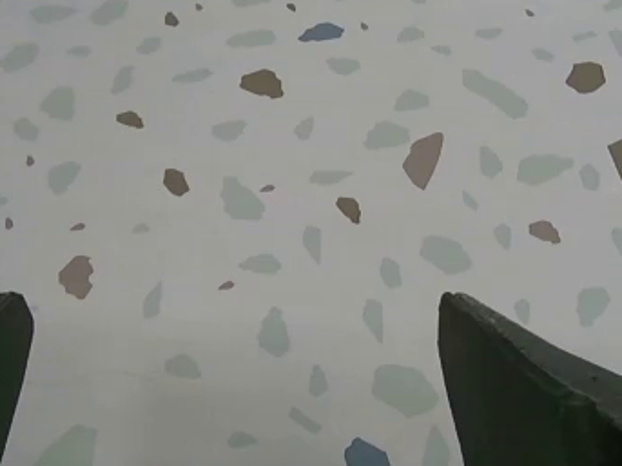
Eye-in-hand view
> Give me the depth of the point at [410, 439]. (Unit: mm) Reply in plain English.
The z-distance from the camera to the point at [410, 439] is 211 mm.
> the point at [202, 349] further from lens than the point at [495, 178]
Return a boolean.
false
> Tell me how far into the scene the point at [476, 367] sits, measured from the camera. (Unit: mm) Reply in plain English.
The range from the camera to the point at [476, 367] is 130 mm.
